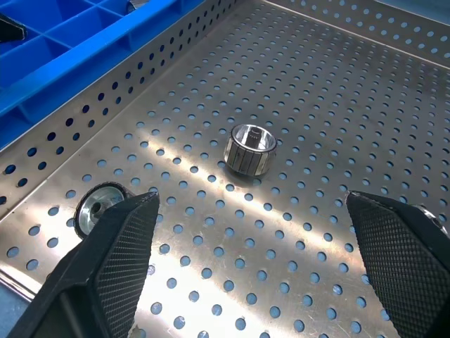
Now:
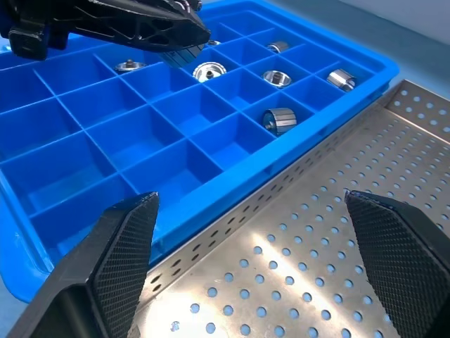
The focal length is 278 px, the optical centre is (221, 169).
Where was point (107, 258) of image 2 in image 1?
on the gripper
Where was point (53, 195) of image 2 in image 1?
out of view
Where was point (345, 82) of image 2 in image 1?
out of view
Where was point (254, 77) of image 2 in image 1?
out of view
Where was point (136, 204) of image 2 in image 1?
on the gripper
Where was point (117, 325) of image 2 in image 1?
on the gripper
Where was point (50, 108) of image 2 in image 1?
out of view
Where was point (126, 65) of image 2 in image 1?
out of view
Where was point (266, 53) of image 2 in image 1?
out of view
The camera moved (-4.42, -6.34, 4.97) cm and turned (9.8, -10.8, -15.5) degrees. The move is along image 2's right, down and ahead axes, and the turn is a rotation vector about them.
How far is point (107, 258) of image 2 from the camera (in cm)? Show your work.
Same point in image 1: it moves with the camera, so can't triangulate
Depth by eye ≈ 6.1 cm
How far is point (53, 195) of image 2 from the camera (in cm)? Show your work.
Same point in image 1: out of view, so can't triangulate
Depth by eye ≈ 21.0 cm
